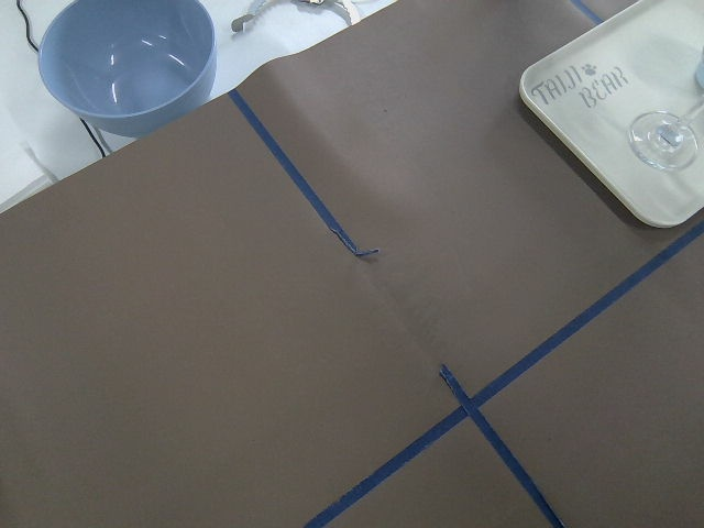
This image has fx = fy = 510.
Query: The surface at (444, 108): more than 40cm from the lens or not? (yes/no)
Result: yes
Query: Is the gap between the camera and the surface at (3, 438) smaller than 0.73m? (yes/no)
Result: yes
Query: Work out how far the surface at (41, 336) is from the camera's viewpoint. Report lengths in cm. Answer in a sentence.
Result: The surface at (41, 336) appears at a camera distance of 45.3cm.
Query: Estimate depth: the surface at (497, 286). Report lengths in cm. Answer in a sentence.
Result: The camera is separated from the surface at (497, 286) by 47.3cm.
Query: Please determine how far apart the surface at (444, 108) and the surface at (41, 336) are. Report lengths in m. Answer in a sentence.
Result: Measured in 3D, the distance from the surface at (444, 108) to the surface at (41, 336) is 0.447m.
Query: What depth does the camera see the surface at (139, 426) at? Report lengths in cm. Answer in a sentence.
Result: Along the camera's viewing axis, the surface at (139, 426) is 42.7cm out.
